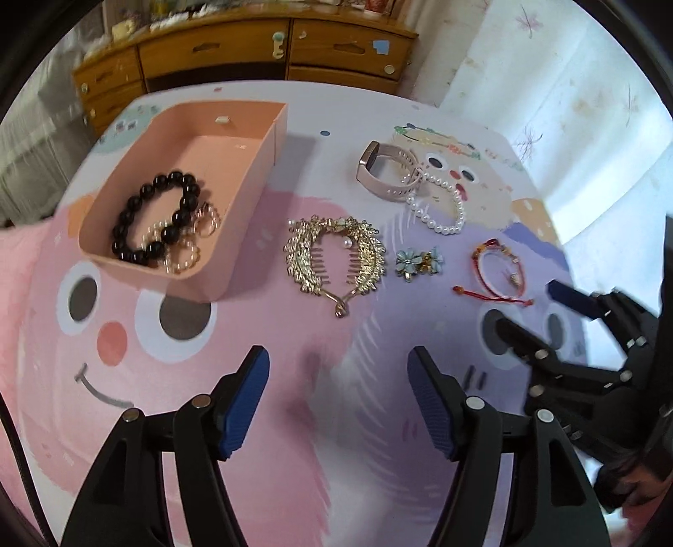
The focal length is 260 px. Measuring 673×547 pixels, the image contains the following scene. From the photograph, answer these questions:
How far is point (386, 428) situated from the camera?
0.147 metres

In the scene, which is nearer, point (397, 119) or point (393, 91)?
point (397, 119)

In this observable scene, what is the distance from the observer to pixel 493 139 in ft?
1.071

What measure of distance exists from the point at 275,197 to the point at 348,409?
167 millimetres

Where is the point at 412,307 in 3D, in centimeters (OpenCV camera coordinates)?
(5.6, 1.6, 18.2)

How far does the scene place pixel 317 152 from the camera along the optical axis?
229mm

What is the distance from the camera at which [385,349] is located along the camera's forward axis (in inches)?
6.60

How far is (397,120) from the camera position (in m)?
0.280

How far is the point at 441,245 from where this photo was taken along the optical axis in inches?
8.25

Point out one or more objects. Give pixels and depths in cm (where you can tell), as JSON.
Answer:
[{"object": "tablecloth", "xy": [295, 421], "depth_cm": 14.2}, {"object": "pearl bracelet", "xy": [438, 206]}, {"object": "bead bracelet", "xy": [156, 215]}]

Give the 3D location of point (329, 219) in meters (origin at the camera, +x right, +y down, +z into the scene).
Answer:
(-0.005, -0.049, 0.186)

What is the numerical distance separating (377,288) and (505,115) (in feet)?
1.492

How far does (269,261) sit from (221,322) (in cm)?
5.4

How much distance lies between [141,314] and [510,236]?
350mm

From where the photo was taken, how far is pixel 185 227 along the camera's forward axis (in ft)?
0.558

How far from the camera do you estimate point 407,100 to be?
31.6 cm

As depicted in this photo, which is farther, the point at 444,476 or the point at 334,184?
the point at 334,184
